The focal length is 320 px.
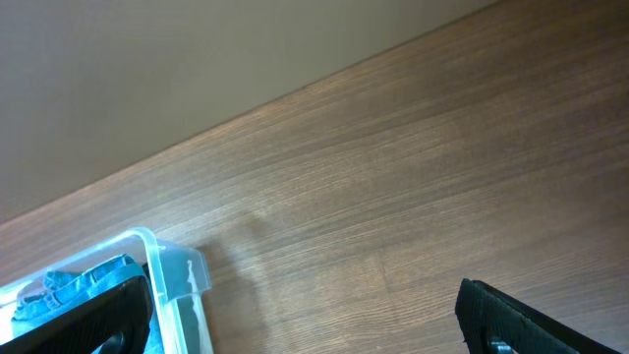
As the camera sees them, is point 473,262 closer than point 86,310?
No

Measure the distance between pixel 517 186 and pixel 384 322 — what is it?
251 mm

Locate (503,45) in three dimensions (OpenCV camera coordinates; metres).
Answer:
(0.286, -0.194, 0.470)

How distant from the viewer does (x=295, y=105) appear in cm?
52.9

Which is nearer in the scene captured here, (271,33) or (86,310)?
(86,310)

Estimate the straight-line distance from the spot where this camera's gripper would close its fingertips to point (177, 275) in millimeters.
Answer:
364

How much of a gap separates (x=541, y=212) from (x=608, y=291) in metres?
0.108

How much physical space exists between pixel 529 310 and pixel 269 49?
420 mm

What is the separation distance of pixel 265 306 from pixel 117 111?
13.48 inches

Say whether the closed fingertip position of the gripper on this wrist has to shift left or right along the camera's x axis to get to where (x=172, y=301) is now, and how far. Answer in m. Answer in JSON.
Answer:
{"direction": "left", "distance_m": 0.164}

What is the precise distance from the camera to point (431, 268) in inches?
16.53

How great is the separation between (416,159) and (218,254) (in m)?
0.332

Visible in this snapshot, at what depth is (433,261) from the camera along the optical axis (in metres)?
0.422

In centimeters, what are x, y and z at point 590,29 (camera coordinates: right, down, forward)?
(39.1, -20.6, 44.4)

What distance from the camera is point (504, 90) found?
453 millimetres

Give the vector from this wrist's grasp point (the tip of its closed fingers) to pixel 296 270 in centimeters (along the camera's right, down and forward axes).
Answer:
(-2.2, 10.3, 36.7)

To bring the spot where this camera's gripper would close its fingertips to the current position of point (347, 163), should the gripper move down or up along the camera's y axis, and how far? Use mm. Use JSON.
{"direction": "up", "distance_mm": 53}

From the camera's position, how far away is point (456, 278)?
16.14 inches

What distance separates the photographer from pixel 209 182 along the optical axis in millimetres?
532

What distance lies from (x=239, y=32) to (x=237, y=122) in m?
0.188

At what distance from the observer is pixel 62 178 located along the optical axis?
1.773ft

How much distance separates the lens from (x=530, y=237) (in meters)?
0.401

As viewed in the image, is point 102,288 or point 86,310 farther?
point 102,288

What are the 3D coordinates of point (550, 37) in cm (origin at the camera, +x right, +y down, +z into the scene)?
(34.5, -19.9, 45.5)

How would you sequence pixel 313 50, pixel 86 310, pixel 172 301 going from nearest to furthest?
pixel 86 310 → pixel 172 301 → pixel 313 50

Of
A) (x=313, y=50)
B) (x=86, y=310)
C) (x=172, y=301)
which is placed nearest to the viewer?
(x=86, y=310)

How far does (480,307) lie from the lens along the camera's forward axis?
8.5 cm
